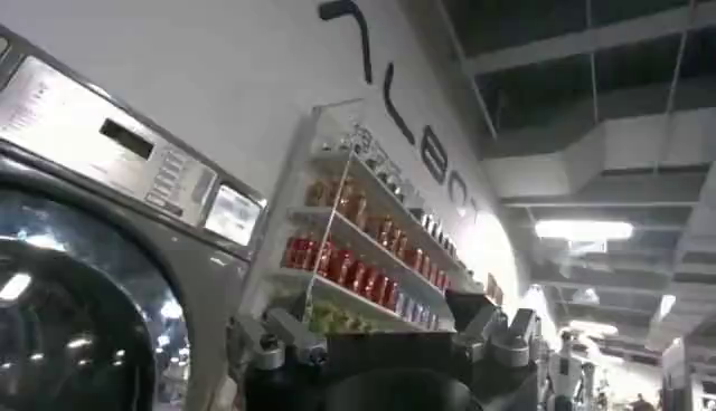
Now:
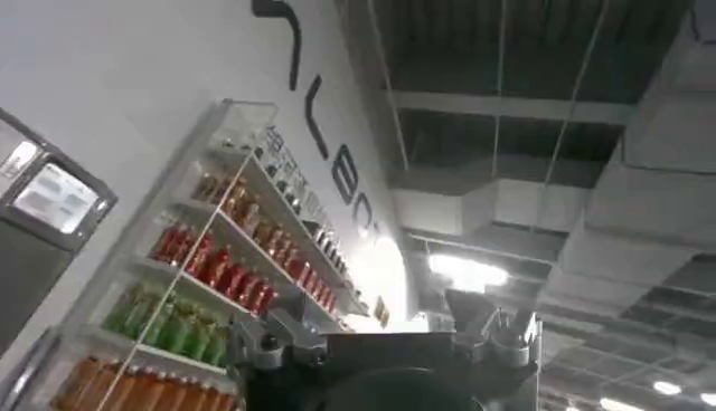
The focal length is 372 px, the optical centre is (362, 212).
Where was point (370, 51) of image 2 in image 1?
[434, 24]
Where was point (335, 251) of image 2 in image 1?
[441, 234]
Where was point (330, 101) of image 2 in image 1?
[407, 84]
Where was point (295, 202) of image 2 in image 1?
[397, 191]
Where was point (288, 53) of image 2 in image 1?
[359, 47]
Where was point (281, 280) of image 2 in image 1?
[399, 270]
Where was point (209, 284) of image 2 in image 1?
[339, 283]
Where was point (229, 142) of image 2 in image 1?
[326, 146]
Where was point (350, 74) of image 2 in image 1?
[420, 52]
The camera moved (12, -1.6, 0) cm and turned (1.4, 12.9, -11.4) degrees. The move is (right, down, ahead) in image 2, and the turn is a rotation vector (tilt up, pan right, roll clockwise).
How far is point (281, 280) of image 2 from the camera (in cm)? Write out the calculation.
In image 1: (399, 270)
Lens distortion: small
Without the rotation = (399, 270) rotated by (-1.4, -12.9, 11.4) degrees = (302, 278)
Disparity in x = 302 - 281 = 21 px
Pixels from centre = 302 - 362 = -60 px
Depth = (focal length * move right - pixels from centre * move ahead) / disparity = (372 * 12 - (-60) * 0) / 21 = (4464 - 0) / 21 = 4464 / 21 = 212.6 cm
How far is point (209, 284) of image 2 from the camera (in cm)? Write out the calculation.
In image 1: (339, 283)
Lens distortion: small
Without the rotation = (339, 283) rotated by (-1.4, -12.9, 11.4) degrees = (237, 281)
Disparity in x = 237 - 209 = 28 px
Pixels from centre = 237 - 362 = -125 px
Depth = (focal length * move right - pixels from centre * move ahead) / disparity = (372 * 12 - (-125) * 0) / 28 = (4464 - 0) / 28 = 4464 / 28 = 159.4 cm
